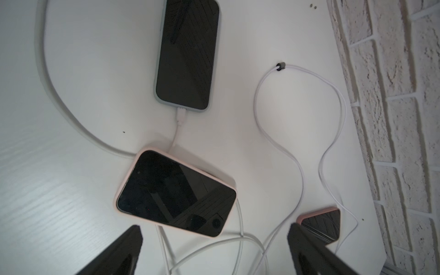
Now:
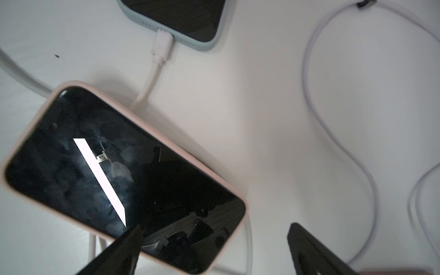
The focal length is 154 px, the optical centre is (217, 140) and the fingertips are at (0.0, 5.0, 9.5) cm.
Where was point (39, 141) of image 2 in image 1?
[132, 183]
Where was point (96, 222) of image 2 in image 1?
[163, 220]
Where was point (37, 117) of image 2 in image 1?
[130, 171]
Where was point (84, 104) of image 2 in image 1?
[151, 158]
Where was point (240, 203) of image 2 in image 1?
[233, 192]
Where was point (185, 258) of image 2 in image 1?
[207, 230]
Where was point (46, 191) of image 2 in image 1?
[137, 208]
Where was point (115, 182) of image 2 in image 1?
[170, 195]
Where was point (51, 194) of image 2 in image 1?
[139, 209]
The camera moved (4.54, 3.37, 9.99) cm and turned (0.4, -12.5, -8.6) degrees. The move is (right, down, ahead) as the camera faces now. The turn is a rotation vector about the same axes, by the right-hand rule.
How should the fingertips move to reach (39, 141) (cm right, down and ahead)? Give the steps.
Match in image 1: (132, 183)
Lens distortion: small
With the camera's turn undone = (132, 183) rotated by (-0.4, 12.5, 8.6) degrees = (167, 171)
Parallax in x = 167 - 39 = 128 px
Pixels from centre = 167 - 217 = -50 px
Depth = (focal length × move right - pixels from centre × move ahead) / parallax = (154 × 4.54 - (-50) × 9.99) / 128 = (699.16 - (-499.5)) / 128 = 1198.66 / 128 = 9.4 cm
Right of the camera = (x - centre x) × depth / focal length = (39 - 217) × 9.4 / 154 = -10.9 cm
Down from the camera = (y - centre y) × depth / focal length = (141 - 140) × 9.4 / 154 = 0.1 cm
Offset = (right, down, depth) - fingertips = (-10.9, 0.1, 9.4) - (0.0, 5.0, 9.5) = (-10.9, -4.9, -0.1) cm
Between the fingers? no
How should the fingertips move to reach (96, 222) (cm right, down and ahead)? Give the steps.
Match in image 1: (163, 220)
Lens distortion: small
With the camera's turn undone = (163, 220) rotated by (-0.4, 12.5, 8.6) degrees = (188, 211)
Parallax in x = 188 - 96 = 92 px
Pixels from centre = 188 - 217 = -29 px
Depth = (focal length × move right - pixels from centre × move ahead) / parallax = (154 × 4.54 - (-29) × 9.99) / 92 = (699.16 - (-289.71)) / 92 = 988.87 / 92 = 10.7 cm
Right of the camera ≈ -8.4 cm
Down from the camera ≈ 5.3 cm
Offset = (right, down, depth) - fingertips = (-8.4, 5.3, 10.7) - (0.0, 5.0, 9.5) = (-8.4, 0.3, 1.2) cm
Between the fingers? no
